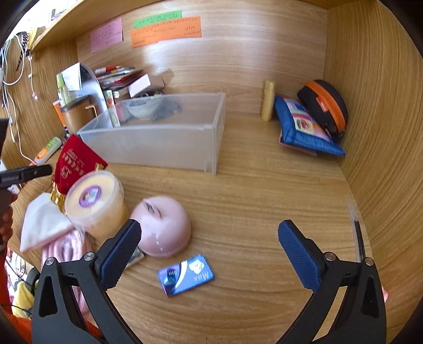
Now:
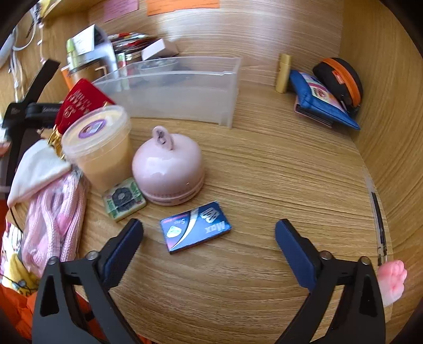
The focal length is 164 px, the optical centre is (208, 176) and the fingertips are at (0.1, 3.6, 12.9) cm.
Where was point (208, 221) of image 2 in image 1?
[196, 272]
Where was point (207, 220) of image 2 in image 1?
[195, 271]
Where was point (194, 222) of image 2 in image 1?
[184, 273]
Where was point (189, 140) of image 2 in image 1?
[176, 203]
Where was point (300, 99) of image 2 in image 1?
[283, 135]
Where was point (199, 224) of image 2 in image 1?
[189, 275]
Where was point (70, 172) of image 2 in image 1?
[75, 227]
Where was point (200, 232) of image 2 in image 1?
[189, 281]
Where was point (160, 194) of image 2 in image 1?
[155, 252]
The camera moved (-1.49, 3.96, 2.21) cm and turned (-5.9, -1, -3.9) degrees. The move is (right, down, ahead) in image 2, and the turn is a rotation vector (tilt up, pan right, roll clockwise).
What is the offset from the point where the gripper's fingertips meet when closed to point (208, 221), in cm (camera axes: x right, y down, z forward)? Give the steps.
Match in image 1: (196, 272)
Lens distortion: too large to triangulate
Depth ≈ 12.0 cm
Right of the camera = (x − centre x) × depth ÷ focal length = (208 − 208) × 12.0 ÷ 164 = 0.0 cm
Down from the camera = (y − centre y) × depth ÷ focal length = (221 − 176) × 12.0 ÷ 164 = 3.3 cm
From the fingertips = (right, down, depth) − fingertips = (0.0, 3.3, 12.0) − (0.1, 3.6, 12.9) = (-0.1, -0.3, -0.9) cm
Between the fingers? yes
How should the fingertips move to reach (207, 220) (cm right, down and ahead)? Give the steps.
Match in image 1: (195, 271)
Lens distortion: too large to triangulate
Depth ≈ 12.0 cm
Right of the camera = (x − centre x) × depth ÷ focal length = (207 − 208) × 12.0 ÷ 164 = -0.1 cm
Down from the camera = (y − centre y) × depth ÷ focal length = (220 − 176) × 12.0 ÷ 164 = 3.2 cm
From the fingertips = (right, down, depth) − fingertips = (-0.1, 3.2, 12.0) − (0.1, 3.6, 12.9) = (-0.2, -0.4, -0.9) cm
Between the fingers? yes
